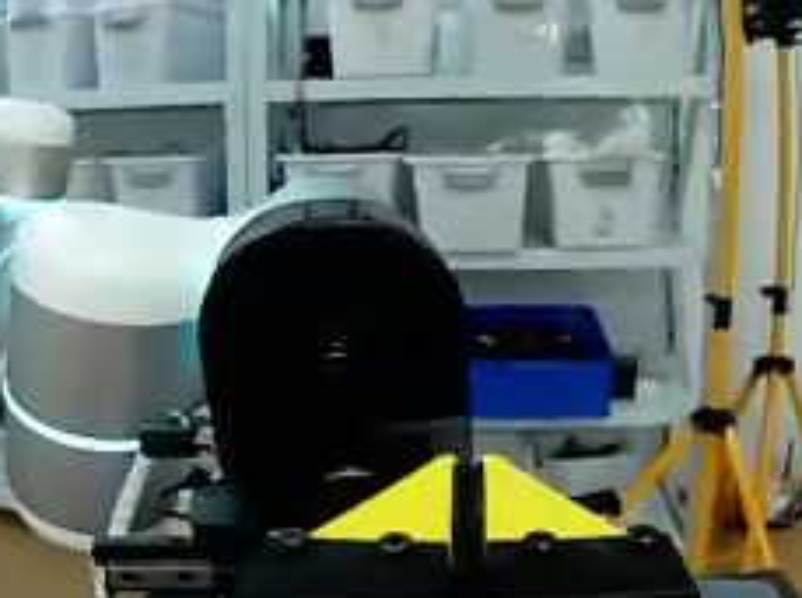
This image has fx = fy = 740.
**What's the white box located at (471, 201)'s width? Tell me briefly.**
It measures about 24cm.

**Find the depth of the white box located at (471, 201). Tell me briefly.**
Close to 171cm.

